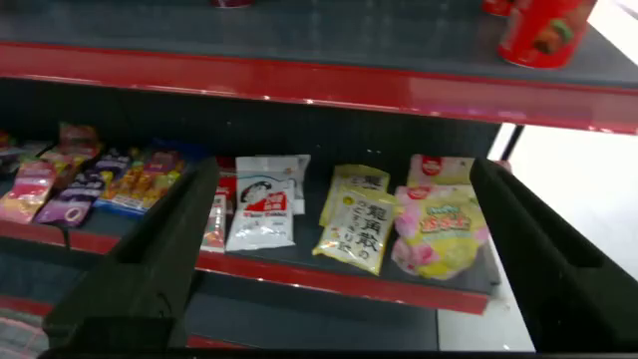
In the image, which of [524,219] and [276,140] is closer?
[524,219]

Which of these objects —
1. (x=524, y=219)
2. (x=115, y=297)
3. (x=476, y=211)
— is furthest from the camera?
(x=476, y=211)

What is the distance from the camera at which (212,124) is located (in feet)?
2.663

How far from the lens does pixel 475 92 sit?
0.316m

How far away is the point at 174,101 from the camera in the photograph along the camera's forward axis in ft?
2.558

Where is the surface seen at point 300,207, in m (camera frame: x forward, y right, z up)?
(0.708, -0.044, -0.057)

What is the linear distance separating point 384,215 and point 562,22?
472mm

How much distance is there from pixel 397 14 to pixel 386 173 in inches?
17.17

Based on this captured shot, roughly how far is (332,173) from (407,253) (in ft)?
0.947

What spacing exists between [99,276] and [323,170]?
2.434 feet

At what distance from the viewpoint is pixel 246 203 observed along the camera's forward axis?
0.697 meters

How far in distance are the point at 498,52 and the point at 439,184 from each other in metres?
0.261

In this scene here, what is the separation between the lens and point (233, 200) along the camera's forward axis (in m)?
0.722

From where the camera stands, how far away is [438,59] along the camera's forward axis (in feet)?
1.094

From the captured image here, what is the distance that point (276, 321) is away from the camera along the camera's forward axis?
957 millimetres

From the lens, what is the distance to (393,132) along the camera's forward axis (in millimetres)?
743

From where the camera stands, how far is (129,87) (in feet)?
1.219

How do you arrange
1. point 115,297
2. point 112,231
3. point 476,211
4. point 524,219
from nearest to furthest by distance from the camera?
point 115,297 → point 524,219 → point 476,211 → point 112,231

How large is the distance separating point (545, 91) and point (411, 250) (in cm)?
35.3

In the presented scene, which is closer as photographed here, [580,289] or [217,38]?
[580,289]

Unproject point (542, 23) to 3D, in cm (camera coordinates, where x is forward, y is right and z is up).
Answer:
(29.5, 19.9, 14.3)

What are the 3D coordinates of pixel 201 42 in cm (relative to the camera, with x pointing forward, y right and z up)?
(37.1, -13.6, 15.9)
